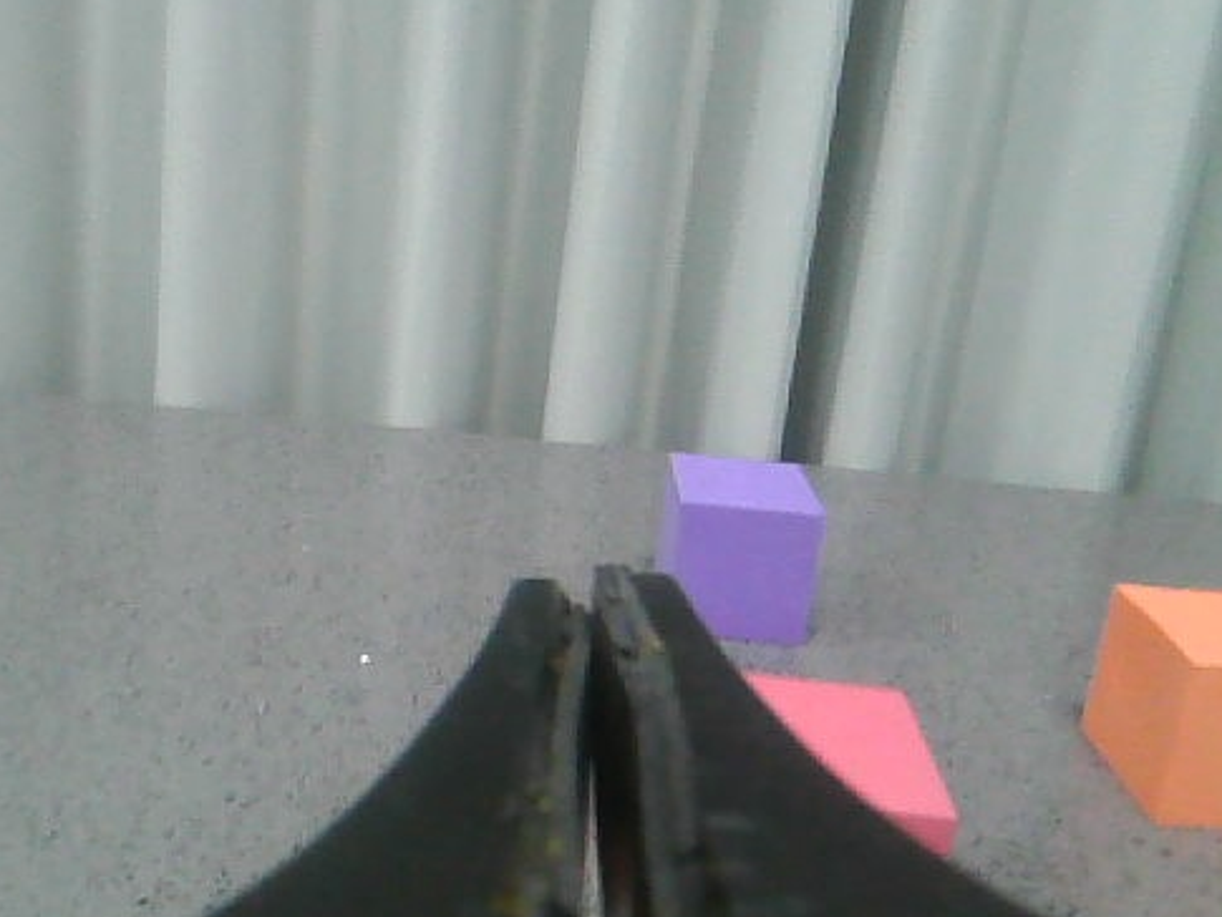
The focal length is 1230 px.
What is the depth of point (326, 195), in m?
0.729
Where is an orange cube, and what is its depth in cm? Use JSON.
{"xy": [1220, 704], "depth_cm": 41.5}
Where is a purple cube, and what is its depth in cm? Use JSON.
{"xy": [744, 522], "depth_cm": 50.7}
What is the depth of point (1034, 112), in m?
0.731
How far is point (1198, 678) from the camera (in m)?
0.412
